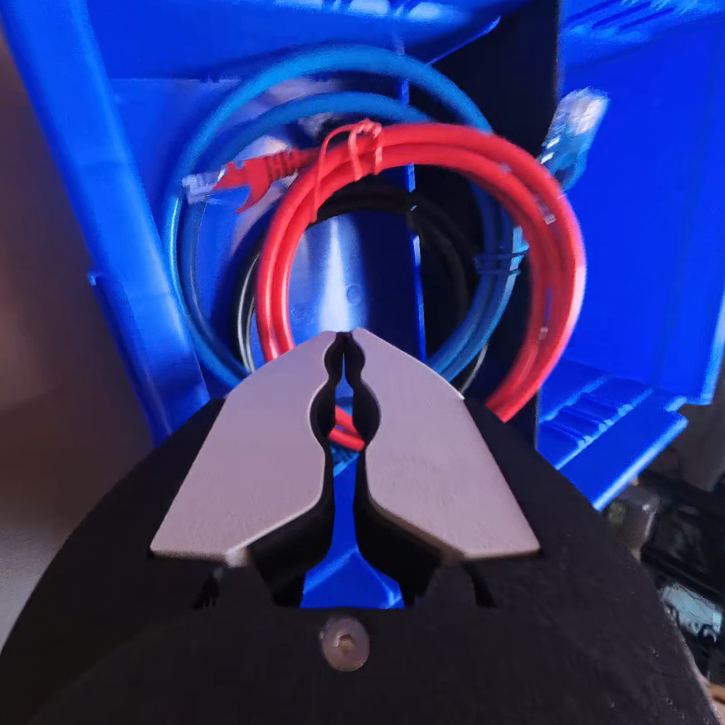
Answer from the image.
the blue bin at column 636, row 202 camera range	24 centimetres.
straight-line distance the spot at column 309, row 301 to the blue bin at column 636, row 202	20 centimetres.
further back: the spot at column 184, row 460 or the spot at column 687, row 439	The spot at column 687, row 439.
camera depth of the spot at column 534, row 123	14 centimetres.
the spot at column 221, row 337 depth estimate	16 centimetres.
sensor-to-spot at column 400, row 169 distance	17 centimetres.
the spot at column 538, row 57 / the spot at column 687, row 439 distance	421 centimetres.
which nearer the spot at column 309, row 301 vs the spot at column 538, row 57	The spot at column 538, row 57.
